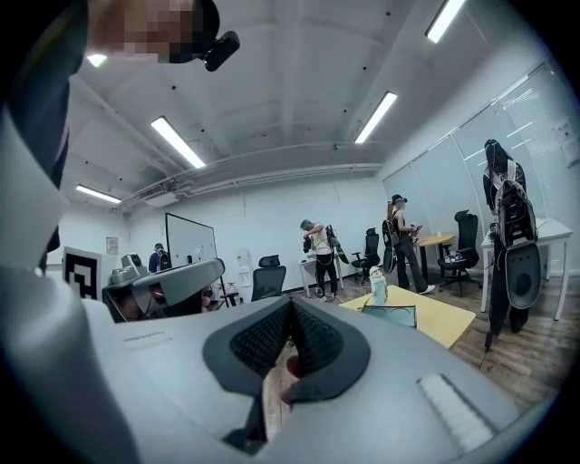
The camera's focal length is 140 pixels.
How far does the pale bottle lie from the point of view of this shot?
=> about 0.59 m
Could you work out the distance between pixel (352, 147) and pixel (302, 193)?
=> about 1.66 m
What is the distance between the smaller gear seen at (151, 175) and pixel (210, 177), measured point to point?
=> not in this picture
